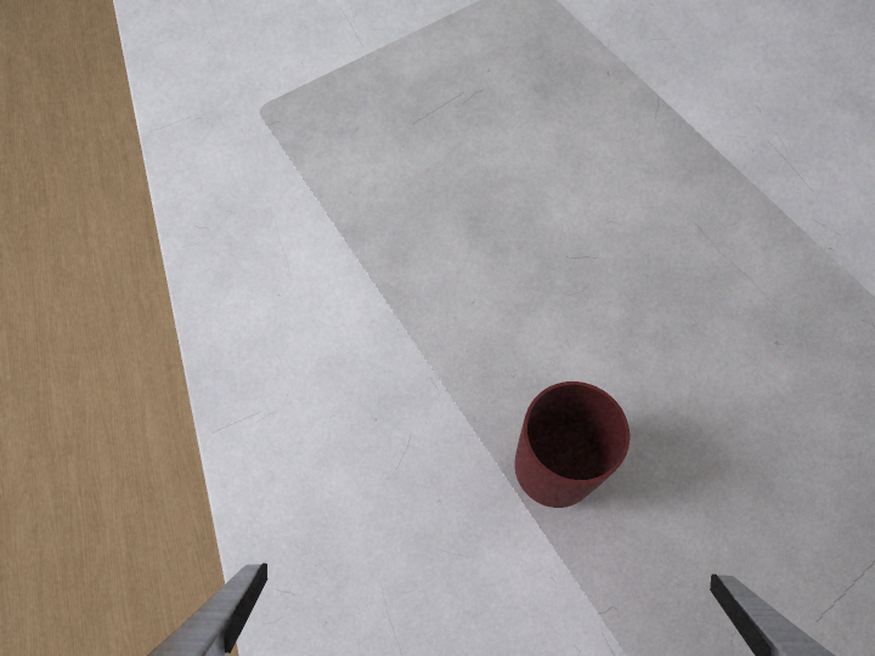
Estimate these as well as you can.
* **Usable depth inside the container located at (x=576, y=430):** 0.057 m
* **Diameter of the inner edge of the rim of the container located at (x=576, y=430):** 0.038 m
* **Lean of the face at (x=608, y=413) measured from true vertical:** 0 degrees
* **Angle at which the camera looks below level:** 65 degrees
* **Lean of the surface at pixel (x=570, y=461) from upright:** 90 degrees
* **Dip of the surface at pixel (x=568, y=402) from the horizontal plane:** 89 degrees
